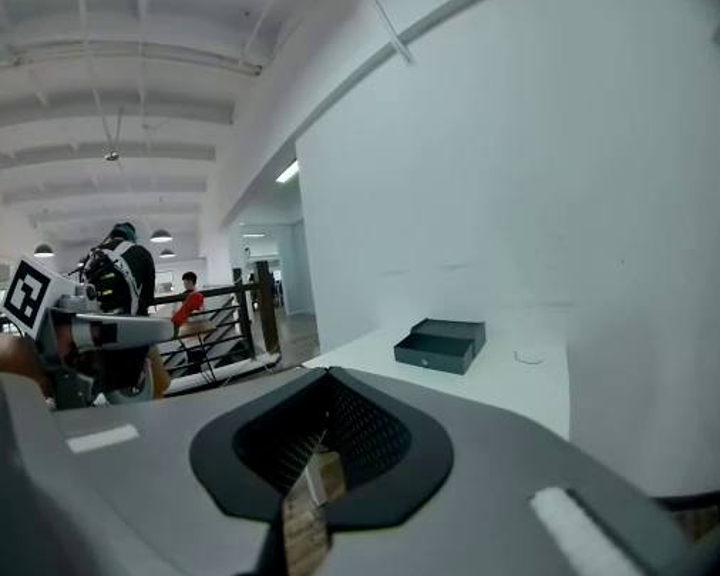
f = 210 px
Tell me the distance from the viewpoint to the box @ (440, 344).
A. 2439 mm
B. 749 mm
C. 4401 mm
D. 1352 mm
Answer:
B.
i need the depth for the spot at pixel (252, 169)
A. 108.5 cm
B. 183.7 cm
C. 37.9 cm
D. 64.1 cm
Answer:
B.
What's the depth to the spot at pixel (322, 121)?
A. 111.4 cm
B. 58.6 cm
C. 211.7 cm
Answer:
A.
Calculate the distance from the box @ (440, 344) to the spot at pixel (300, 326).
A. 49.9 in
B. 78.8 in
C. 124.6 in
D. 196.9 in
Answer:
C.
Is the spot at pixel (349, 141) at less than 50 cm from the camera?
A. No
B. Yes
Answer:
A.
